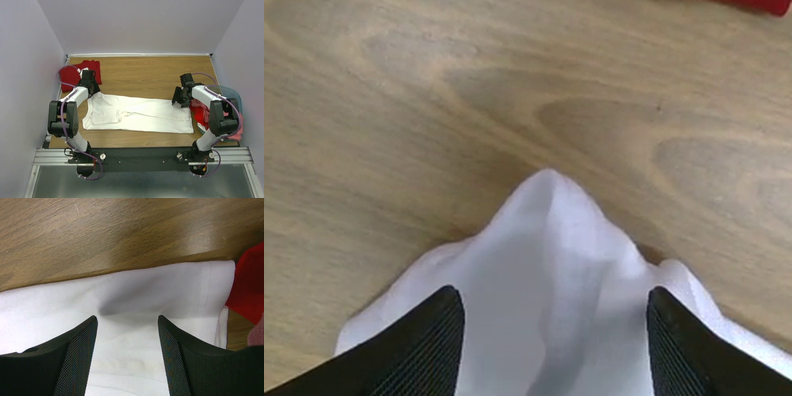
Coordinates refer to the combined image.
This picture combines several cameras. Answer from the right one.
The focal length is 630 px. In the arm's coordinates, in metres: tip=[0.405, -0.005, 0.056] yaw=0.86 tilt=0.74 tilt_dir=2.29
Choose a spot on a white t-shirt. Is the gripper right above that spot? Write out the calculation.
White t-shirt: pixel (542, 280)
Where the gripper would land: (546, 288)
Gap right in the image ~ -0.001 m
Gap up in the image ~ 0.001 m
Image right, in the arm's axes = (cos(yaw), sin(yaw)) = (cos(0.86), sin(0.86)) = (0.652, 0.758)
Image up, in the arm's axes = (-sin(yaw), cos(yaw)) = (-0.758, 0.652)
Move = gap right * image right + gap up * image up = -0.001 * (0.652, 0.758) + 0.001 * (-0.758, 0.652) = (-0.001, 0.000) m
Target = tip + move = (0.405, -0.005) + (-0.001, 0.000) = (0.404, -0.005) m
Length of the move = sqrt((-0.001)**2 + 0.000**2) = 0.001 m
Lined up (within 0.02 m)? 0.001 < 0.02, so yes
